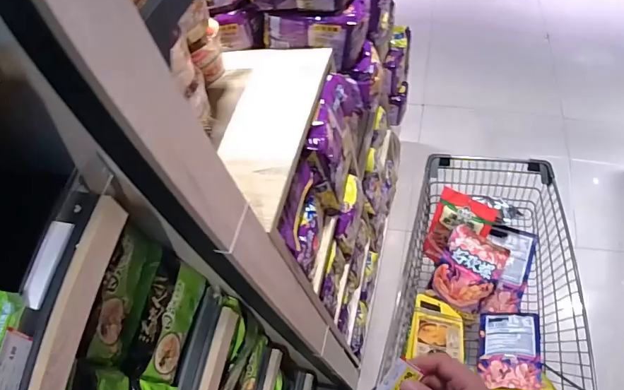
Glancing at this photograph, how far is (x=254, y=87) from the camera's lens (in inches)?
34.15

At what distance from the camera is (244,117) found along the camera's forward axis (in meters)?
0.819

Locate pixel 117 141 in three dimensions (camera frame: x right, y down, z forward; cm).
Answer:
(-18.7, -5.3, 38.8)

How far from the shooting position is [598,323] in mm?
1824

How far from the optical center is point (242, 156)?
76.8cm

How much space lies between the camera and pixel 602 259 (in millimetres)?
1699

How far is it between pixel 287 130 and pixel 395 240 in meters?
1.124

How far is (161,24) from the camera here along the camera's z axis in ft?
1.441

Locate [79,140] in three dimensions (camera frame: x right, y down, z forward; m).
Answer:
(-0.236, -0.058, 0.394)

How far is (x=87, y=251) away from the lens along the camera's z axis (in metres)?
0.376

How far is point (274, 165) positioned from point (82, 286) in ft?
1.398

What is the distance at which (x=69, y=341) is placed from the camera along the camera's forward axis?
0.344m

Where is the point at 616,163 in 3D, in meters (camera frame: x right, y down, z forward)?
(1.405, -0.173, 1.665)

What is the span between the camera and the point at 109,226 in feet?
1.323
